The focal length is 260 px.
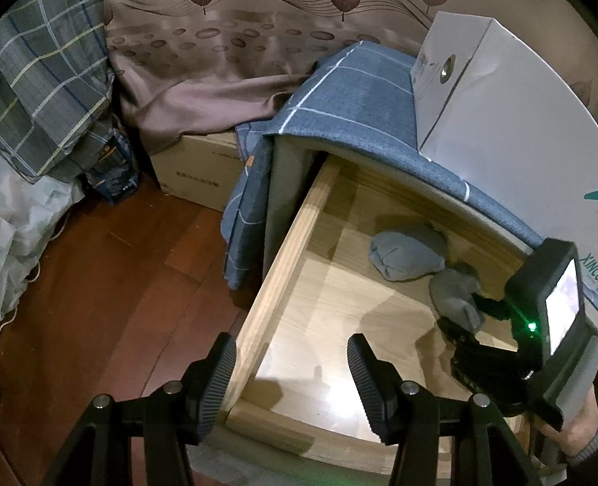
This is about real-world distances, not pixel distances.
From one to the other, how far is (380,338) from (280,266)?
13.8 cm

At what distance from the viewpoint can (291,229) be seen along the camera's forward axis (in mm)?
193

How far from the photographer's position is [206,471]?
0.078 meters

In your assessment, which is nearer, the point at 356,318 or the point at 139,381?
the point at 356,318

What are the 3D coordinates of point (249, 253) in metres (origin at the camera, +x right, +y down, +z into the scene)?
(-0.063, 0.013, 0.322)

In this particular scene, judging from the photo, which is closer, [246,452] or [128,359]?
[246,452]

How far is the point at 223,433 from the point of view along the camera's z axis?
105 millimetres

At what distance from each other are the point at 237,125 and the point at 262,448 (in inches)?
20.52

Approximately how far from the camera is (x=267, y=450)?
0.344ft

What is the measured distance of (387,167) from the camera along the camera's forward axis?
15.3cm

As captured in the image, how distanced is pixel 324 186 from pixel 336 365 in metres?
0.163

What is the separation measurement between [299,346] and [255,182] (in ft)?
0.489

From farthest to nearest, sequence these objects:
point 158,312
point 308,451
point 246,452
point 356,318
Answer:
1. point 158,312
2. point 356,318
3. point 308,451
4. point 246,452

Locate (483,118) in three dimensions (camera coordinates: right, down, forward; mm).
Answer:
(115, -82, 115)

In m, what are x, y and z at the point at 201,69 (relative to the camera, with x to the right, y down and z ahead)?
(-0.226, -0.424, 0.479)

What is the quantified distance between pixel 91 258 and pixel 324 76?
2.308 ft

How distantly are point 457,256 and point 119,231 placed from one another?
2.542ft

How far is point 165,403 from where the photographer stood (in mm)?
59

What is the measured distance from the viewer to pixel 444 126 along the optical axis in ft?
0.442

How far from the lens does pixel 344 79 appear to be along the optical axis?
0.686 feet

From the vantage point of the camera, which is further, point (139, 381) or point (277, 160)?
point (139, 381)

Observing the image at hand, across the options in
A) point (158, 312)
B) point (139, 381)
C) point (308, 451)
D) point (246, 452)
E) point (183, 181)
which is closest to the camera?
point (246, 452)

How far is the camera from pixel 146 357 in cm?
44.4
